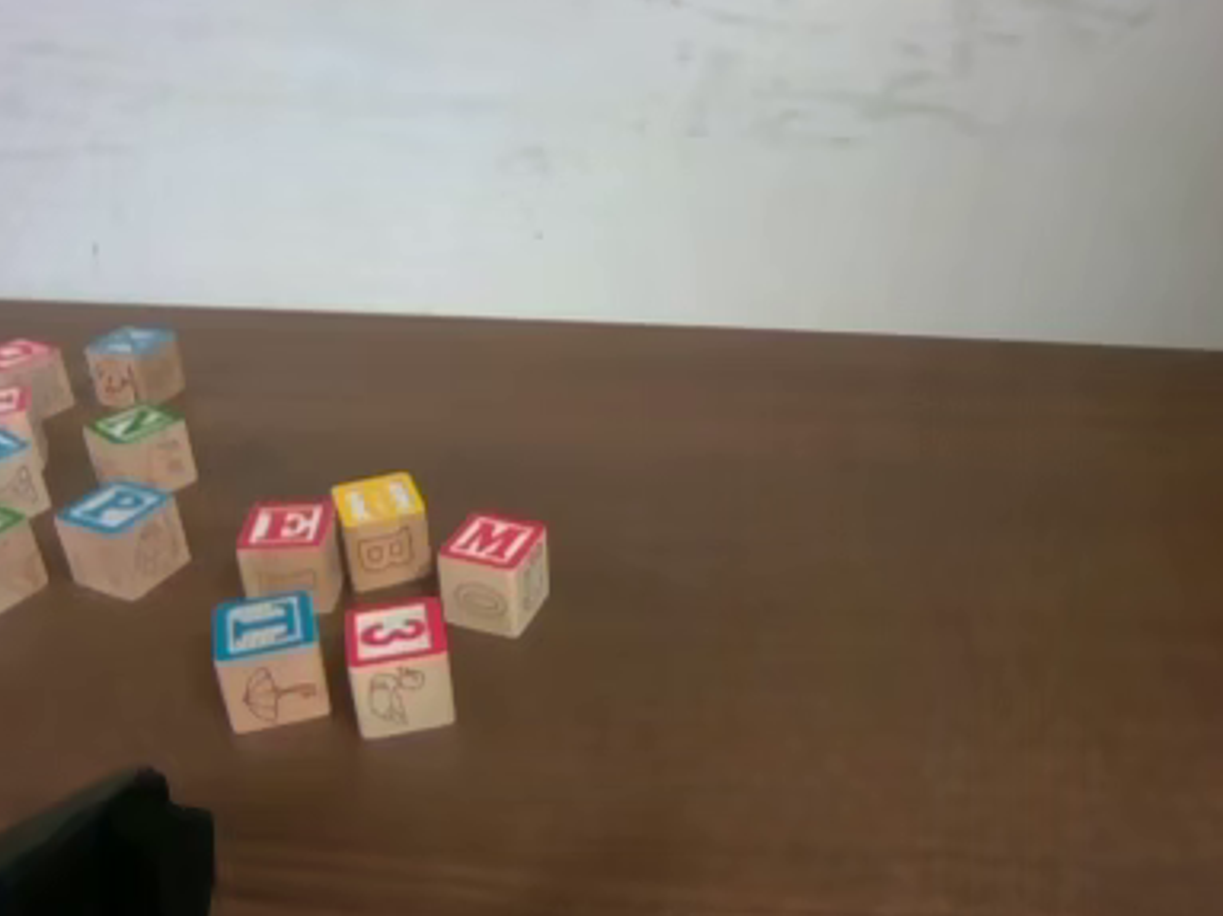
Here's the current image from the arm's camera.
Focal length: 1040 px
Input: need width of the wooden block at 266,633
Output: roughly 2.9 centimetres
Input: Give the depth of the wooden block at 266,633 relative to the camera.
Output: roughly 32.7 centimetres
Input: Need the wooden block at 266,633's length.
Output: roughly 4.1 centimetres
